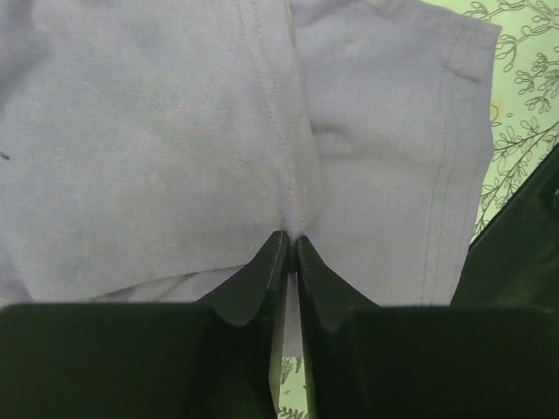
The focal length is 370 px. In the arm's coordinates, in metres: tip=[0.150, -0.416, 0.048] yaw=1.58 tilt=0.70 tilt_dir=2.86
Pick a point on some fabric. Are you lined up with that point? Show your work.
Fabric: pixel (176, 130)
Going straight down, the gripper lands at: (280, 227)
Offset right in the image ≈ -0.043 m
Offset up in the image ≈ 0.044 m
Image right, in the arm's axes = (cos(yaw), sin(yaw)) = (cos(1.58), sin(1.58)) = (-0.009, 1.000)
Image up, in the arm's axes = (-sin(yaw), cos(yaw)) = (-1.000, -0.009)
Move = offset right × image right + offset up × image up = -0.043 × (-0.009, 1.000) + 0.044 × (-1.000, -0.009) = (-0.044, -0.043) m
Goal = tip + move = (0.150, -0.416) + (-0.044, -0.043) = (0.106, -0.459) m
Length of the move = √((-0.044)² + (-0.043)²) = 0.062 m
Lined up (within 0.02 m)? 0.062 ≥ 0.02, so no
